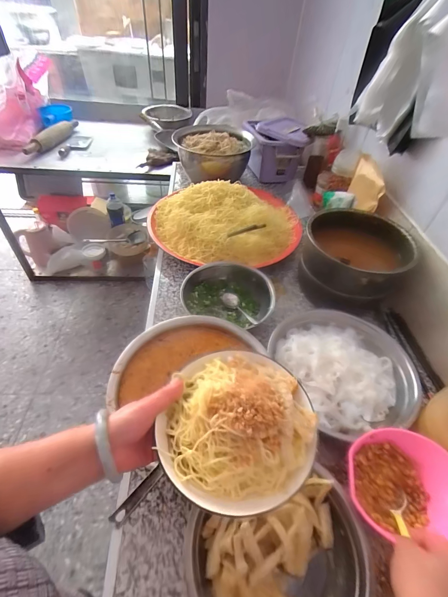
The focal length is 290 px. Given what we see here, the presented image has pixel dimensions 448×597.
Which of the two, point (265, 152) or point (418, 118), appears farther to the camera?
point (265, 152)

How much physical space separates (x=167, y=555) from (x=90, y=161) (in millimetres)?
1486

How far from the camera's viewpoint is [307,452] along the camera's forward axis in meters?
0.310

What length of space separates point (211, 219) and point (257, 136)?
20.00 inches

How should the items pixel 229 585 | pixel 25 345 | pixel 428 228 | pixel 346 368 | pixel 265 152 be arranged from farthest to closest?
pixel 25 345 > pixel 265 152 > pixel 428 228 > pixel 346 368 > pixel 229 585

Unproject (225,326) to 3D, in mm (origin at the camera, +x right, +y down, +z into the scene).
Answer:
(3, 53, 558)

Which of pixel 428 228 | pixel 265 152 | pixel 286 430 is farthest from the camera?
pixel 265 152

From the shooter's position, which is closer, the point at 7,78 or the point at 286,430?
the point at 286,430

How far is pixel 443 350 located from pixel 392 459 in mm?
267

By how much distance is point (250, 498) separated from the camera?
294mm

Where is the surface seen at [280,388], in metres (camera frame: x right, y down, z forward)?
(0.066, 0.104, 0.339)

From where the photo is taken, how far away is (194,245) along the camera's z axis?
75.0cm

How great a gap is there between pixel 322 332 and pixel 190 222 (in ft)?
1.413

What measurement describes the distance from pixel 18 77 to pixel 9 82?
9.9 cm

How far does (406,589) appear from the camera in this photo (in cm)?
24.9

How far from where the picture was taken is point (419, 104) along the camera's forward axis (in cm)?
57.9

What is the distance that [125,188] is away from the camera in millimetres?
2396

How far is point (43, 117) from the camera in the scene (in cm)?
148.8

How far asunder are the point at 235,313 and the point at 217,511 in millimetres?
433

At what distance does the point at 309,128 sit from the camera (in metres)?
1.027

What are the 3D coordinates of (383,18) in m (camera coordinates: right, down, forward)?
(0.340, -0.597, 0.627)

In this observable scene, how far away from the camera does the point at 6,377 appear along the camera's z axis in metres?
1.324

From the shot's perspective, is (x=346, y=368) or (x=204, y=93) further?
(x=204, y=93)
